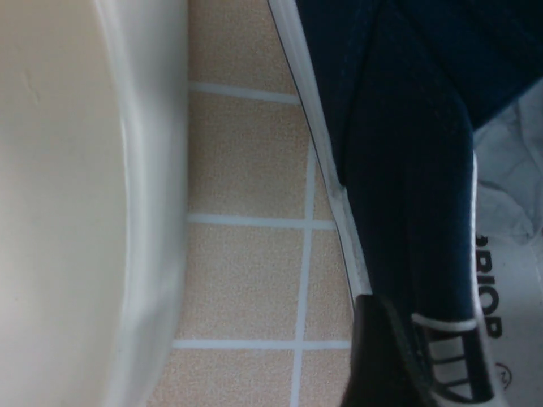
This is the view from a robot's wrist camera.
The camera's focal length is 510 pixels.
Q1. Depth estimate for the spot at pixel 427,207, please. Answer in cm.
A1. about 10.7 centimetres

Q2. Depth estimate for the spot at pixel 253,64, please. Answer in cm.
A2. about 16.0 centimetres

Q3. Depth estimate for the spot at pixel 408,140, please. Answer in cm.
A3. about 10.9 centimetres

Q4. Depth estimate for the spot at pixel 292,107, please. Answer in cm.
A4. about 16.3 centimetres

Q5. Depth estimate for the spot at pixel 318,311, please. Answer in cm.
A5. about 16.7 centimetres

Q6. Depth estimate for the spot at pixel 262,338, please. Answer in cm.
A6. about 16.3 centimetres

